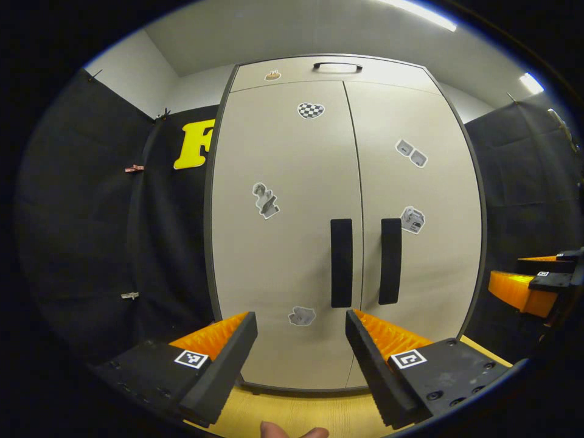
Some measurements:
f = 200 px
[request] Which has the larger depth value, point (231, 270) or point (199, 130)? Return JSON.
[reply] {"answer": "point (199, 130)"}
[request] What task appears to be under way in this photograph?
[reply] Apparently reaching to open a cabinet.
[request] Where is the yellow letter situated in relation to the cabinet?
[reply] The yellow letter is next to the cabinet, on its left side.
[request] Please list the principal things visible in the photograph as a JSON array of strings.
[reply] ["cabinet", "black door handles", "drawer handle", "stickers", "yellow letter F", "black curtains", "clips", "orange and black gripper fingers", "square printed markers", "ceiling lights", "human fingertips"]
